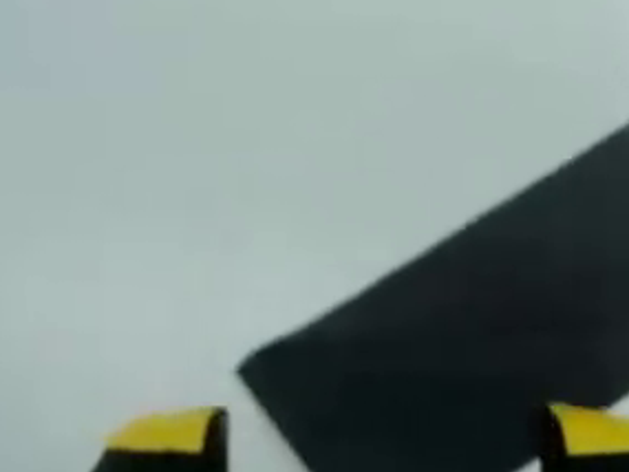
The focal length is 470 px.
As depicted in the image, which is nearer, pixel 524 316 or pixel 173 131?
pixel 524 316

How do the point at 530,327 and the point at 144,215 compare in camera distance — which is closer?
the point at 530,327

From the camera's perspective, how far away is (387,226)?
208 millimetres

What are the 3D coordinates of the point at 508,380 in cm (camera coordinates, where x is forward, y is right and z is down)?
(16.4, 7.3, 5.7)

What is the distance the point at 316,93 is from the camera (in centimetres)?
25.8

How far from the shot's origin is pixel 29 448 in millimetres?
154

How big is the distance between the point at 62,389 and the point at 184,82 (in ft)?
0.61

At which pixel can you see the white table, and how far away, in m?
(96, 120), 0.254 m

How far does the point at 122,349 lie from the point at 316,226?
10.1cm

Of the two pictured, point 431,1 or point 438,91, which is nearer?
point 438,91

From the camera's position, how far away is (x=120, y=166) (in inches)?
9.18

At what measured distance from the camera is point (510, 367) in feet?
0.55

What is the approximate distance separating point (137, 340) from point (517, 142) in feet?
0.70

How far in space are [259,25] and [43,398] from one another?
0.26m

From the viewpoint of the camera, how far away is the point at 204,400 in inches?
6.60

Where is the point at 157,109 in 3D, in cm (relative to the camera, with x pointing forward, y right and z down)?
(25.6, -9.3, -7.2)

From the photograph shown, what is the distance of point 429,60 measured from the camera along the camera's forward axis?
27.5cm

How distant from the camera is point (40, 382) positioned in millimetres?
171
